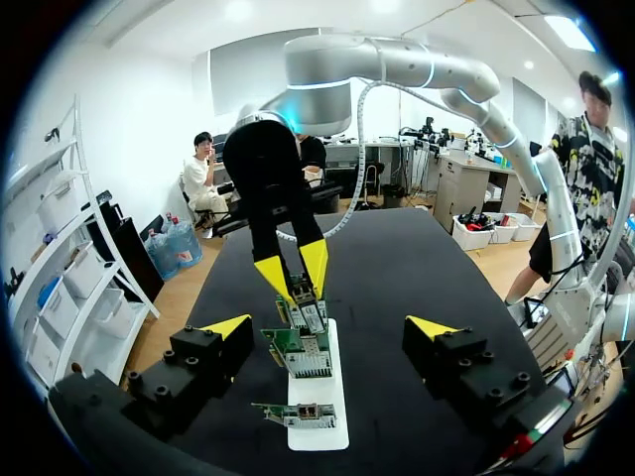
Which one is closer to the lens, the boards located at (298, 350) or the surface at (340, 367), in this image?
The boards located at (298, 350)
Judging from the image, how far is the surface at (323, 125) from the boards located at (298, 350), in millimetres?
281 millimetres
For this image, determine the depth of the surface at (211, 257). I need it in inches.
71.4 inches
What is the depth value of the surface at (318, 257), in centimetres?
15.7 centimetres
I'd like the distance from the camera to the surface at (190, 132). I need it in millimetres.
2234 millimetres
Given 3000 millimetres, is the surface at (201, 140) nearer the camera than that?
Yep
